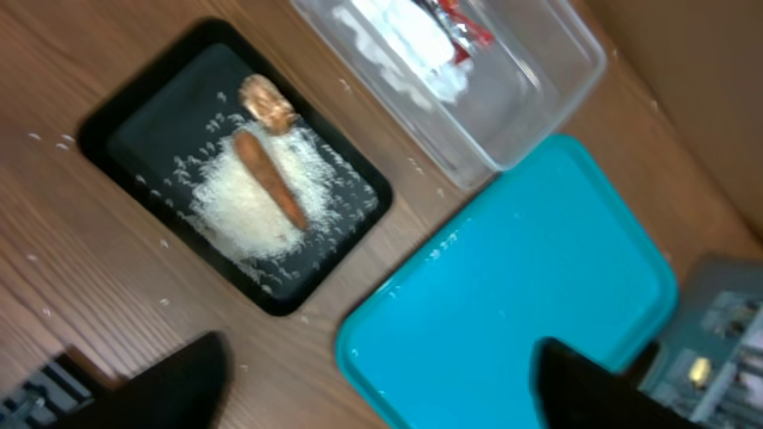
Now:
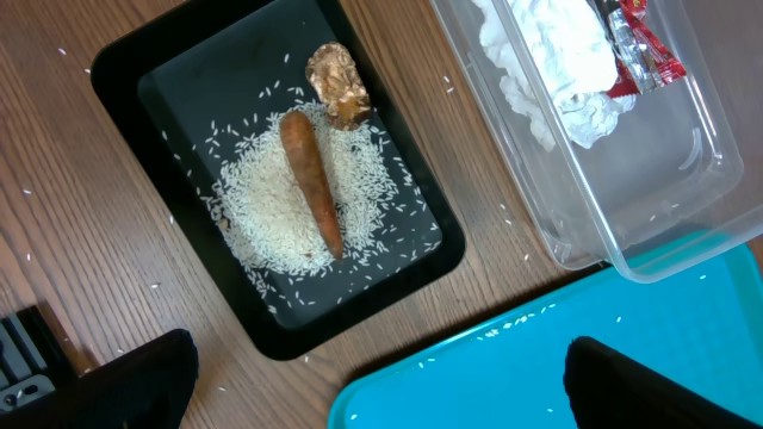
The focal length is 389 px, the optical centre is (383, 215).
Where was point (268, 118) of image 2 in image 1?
[219, 142]
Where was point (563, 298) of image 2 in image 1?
[474, 211]
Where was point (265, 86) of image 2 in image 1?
[209, 120]
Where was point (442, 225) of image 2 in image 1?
[374, 185]
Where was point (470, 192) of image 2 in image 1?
[385, 156]
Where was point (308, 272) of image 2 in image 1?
[284, 249]
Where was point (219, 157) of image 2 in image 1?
[189, 182]
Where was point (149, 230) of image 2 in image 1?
[147, 257]
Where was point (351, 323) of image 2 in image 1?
[330, 278]
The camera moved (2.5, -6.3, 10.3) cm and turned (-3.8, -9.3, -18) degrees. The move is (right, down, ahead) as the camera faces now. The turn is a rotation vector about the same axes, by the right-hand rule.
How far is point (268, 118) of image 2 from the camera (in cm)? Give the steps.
Same point in image 1: (219, 142)
Lens distortion: small
Without the rotation = (219, 142) rotated by (3.8, 9.3, 18) degrees = (319, 83)
Shift in x = 319 - 268 = 51 px
Pixels from centre = 319 - 383 = -64 px
Depth = (focal length * move right - pixels from centre * move ahead) / shift = (389 * 2.5 - (-64) * 10.3) / 51 = (972.5 - (-659.2)) / 51 = 1631.7 / 51 = 32.0 cm
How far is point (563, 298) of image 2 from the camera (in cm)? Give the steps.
Same point in image 1: (474, 211)
Lens distortion: small
Without the rotation = (474, 211) rotated by (3.8, 9.3, 18) degrees = (544, 225)
Shift in y = 225 - 298 = -73 px
Pixels from centre = 225 - 215 = 10 px
Depth = (focal length * move down - pixels from centre * move ahead) / shift = (389 * (-6.3) - 10 * 10.3) / (-73) = (-2450.7 - 103) / (-73) = -2553.7 / (-73) = 35.0 cm
